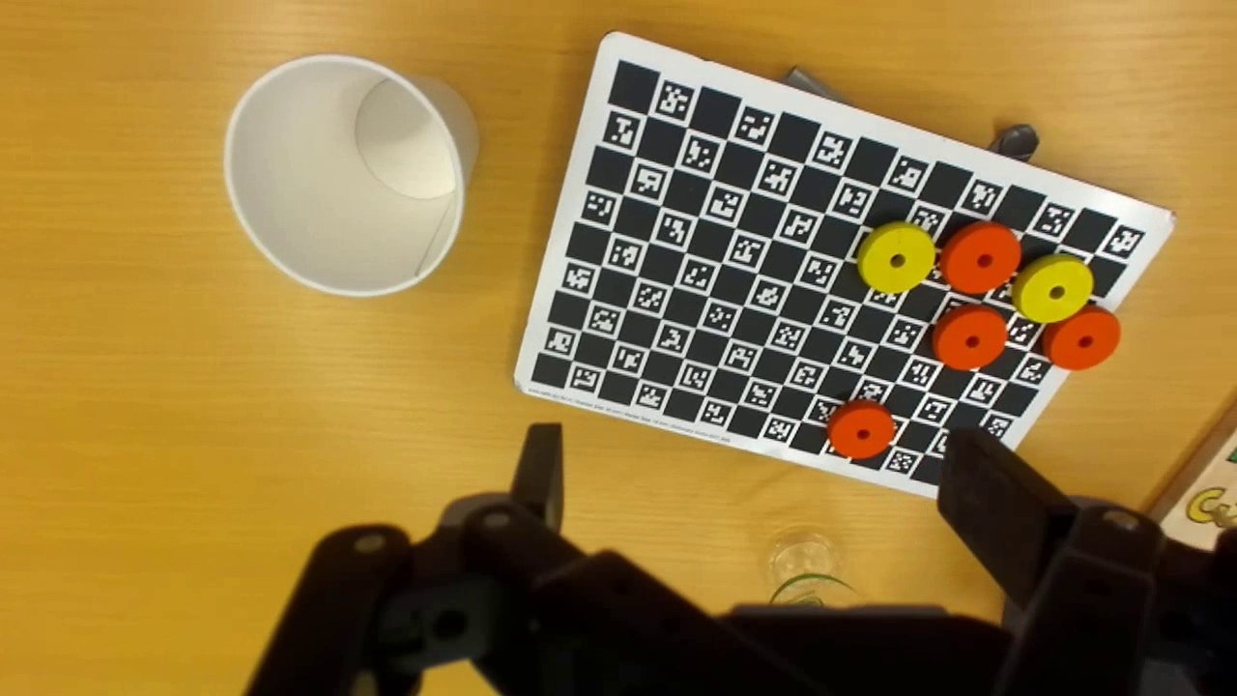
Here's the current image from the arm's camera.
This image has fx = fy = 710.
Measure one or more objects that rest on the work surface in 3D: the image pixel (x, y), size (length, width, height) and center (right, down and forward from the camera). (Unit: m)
- white paper cup: [351, 175]; [0.087, 0.085, 0.107]; [-0.103, -0.084, 0.313] m

